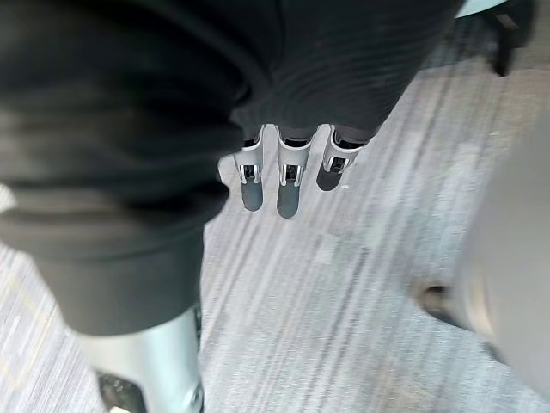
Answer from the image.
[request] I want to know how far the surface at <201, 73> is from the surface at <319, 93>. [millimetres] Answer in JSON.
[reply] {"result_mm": 34}
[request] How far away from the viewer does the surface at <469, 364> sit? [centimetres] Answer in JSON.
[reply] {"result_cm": 43.9}
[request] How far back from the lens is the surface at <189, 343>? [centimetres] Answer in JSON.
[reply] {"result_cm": 6.4}
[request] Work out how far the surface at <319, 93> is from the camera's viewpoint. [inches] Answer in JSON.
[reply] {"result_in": 2.6}
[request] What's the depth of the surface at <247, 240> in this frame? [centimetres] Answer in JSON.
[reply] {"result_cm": 67.8}
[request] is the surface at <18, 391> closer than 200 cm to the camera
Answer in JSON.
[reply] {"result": true}
